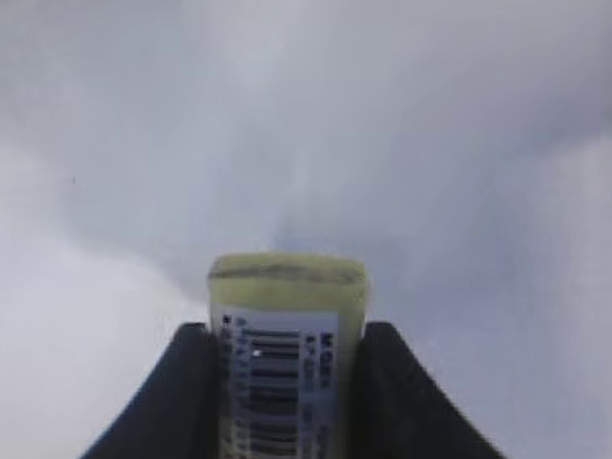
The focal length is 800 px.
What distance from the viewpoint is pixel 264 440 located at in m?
0.109

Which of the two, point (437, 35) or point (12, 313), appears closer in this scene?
point (437, 35)

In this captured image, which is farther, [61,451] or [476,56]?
[61,451]

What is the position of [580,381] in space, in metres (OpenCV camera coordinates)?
(0.048, 0.027, 0.146)

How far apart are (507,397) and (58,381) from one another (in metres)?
0.083

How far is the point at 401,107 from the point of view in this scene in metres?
0.131

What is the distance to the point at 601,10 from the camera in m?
0.124

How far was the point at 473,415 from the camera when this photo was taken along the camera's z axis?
5.89 inches

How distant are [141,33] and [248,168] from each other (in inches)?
1.12

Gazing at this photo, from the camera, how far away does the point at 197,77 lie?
0.432ft

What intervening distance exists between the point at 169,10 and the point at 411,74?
0.133ft

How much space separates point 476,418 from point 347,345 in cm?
5.4

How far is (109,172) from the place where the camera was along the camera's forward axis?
138 millimetres

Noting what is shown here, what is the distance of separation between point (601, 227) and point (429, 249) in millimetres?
28

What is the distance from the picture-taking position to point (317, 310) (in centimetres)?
10.5

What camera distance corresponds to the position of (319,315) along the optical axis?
10.5 cm

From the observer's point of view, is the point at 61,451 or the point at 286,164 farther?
the point at 61,451

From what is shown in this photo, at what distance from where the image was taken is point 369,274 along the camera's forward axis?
0.142 metres

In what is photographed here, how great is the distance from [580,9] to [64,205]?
0.091 metres

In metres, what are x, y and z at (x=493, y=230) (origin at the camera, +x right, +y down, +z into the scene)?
(0.032, 0.000, 0.138)

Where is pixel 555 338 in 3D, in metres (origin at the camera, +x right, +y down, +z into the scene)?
(0.043, 0.019, 0.144)
